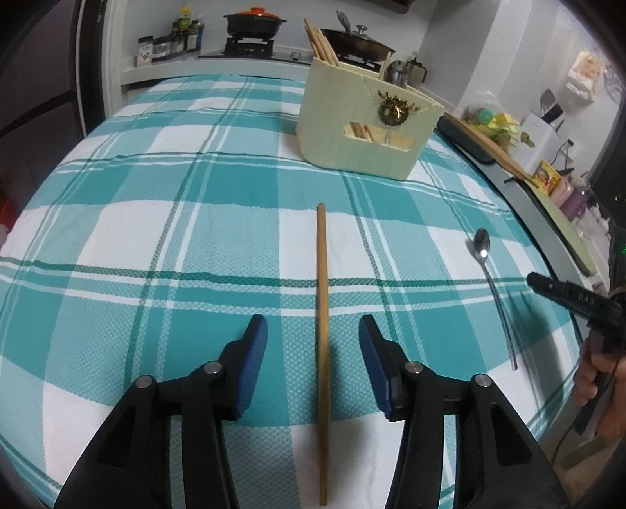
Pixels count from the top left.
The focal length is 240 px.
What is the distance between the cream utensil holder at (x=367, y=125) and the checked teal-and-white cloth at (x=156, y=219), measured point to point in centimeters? 23.5 cm
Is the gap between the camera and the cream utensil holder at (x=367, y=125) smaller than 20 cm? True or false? false
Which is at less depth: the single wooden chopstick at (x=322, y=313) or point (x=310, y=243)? the single wooden chopstick at (x=322, y=313)
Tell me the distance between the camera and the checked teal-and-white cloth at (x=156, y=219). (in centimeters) 17.4 cm
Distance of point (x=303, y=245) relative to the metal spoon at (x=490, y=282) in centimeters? 22.5 cm
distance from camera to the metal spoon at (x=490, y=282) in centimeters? 22.8 cm
